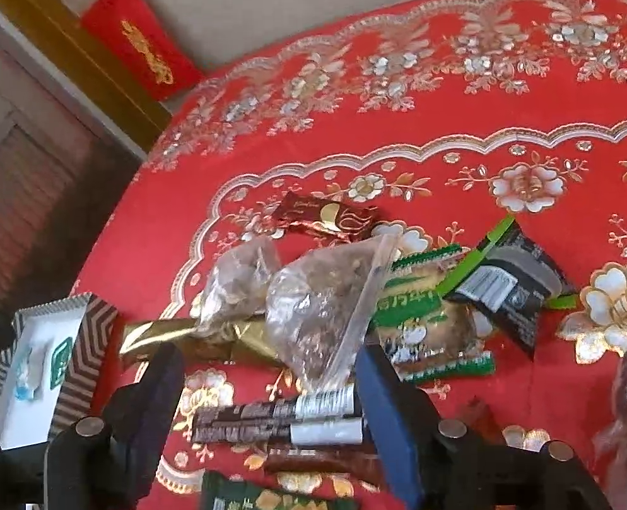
Now determine: the surface at [176, 300] or the surface at [487, 435], which is farther from the camera?
Answer:
The surface at [176, 300] sits farther back.
What's the distance between the surface at [304, 375] and the surface at [521, 334]?
Answer:
Looks like 0.105 meters.
Find the real distance, not the image one, between the surface at [115, 153] and the surface at [487, 435].
Answer:
Best guess: 0.801 meters.
